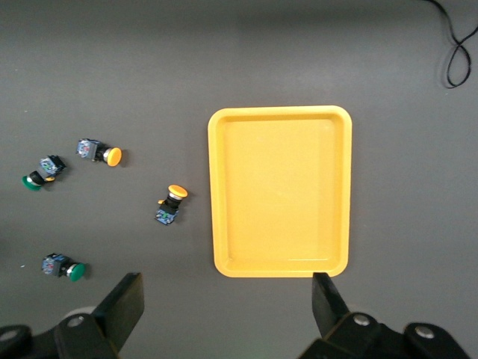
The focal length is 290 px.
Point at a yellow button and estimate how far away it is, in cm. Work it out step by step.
Pixel: (176, 190)
Edges: (168, 186), (186, 195)
Size in the image = sqrt((186 - 168)^2 + (195 - 186)^2) = 20 px
Real size ≈ 4.0 cm
Depth = focal length * real size / size in the image = 290 * 4.0 / 20 = 58.0 cm
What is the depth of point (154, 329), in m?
0.648
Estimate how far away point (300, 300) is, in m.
0.613
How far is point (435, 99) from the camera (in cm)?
53.8
